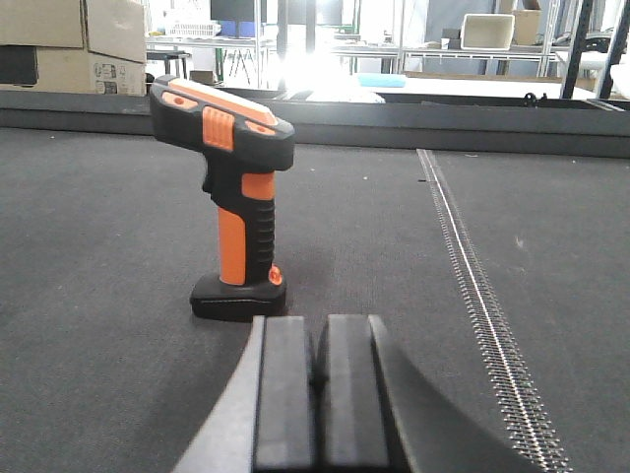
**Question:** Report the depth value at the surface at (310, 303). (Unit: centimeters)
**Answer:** Its depth is about 42.8 centimeters.

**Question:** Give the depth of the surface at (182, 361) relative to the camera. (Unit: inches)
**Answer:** 13.8 inches or so.

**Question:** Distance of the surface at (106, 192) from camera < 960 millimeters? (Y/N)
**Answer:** Y.

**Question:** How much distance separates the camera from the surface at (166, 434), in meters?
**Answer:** Estimated at 0.290 meters.

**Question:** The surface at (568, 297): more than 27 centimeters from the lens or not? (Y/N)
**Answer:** Y.

